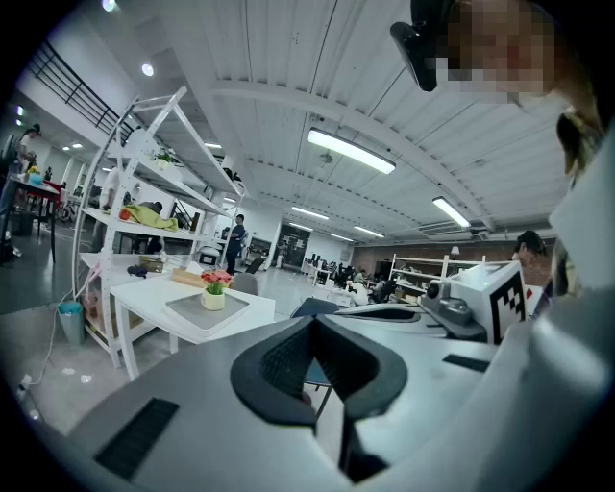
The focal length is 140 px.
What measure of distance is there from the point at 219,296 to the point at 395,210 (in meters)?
4.319

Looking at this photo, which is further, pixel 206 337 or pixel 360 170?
pixel 360 170

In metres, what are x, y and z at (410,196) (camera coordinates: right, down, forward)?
(2.182, -1.055, 2.746)

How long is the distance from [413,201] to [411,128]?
78.75 inches

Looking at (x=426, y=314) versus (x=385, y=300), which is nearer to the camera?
(x=426, y=314)

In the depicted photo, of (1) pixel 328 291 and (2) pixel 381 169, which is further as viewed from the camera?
(1) pixel 328 291

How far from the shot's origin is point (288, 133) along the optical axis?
2009mm

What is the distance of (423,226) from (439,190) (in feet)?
5.752

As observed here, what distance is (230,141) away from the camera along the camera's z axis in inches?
85.65

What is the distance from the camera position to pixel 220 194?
8.044ft

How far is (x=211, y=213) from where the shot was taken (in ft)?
7.831

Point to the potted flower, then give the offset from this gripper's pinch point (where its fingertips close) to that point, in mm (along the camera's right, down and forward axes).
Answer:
(212, 291), offset (-493, 180, 510)

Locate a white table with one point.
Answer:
[135,293]

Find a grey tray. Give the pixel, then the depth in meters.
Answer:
(191, 311), 0.514 meters

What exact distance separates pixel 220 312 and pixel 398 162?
2.850 metres

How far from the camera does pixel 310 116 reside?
5.253ft

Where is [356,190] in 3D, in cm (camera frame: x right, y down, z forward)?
(110.5, -130.2, 331.4)

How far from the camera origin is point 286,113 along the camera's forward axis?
161.6 centimetres

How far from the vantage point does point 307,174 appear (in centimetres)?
319.9

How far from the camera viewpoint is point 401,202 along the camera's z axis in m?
3.145
